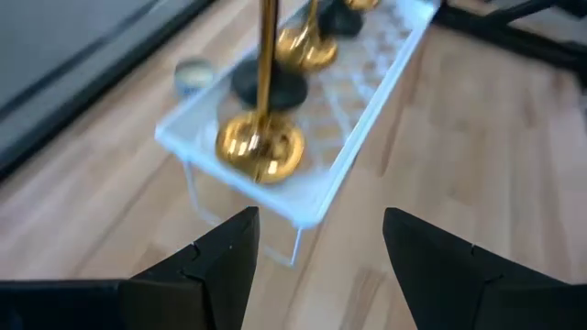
nearest to cam (point (268,213)|point (244,214)): point (244,214)
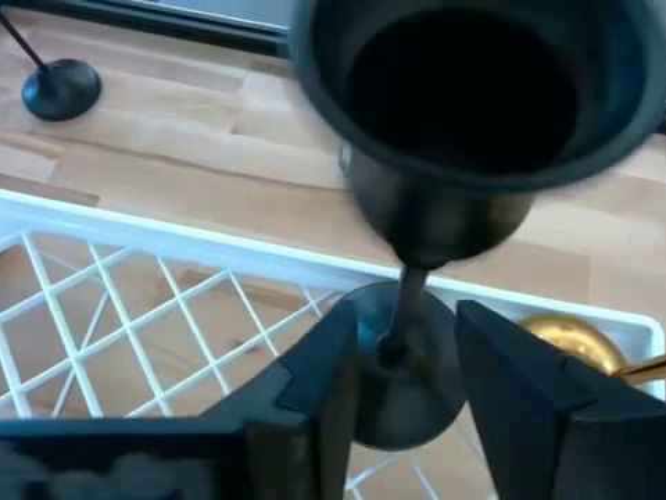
nearest to cam (point (591,259)|point (185,182)): point (591,259)
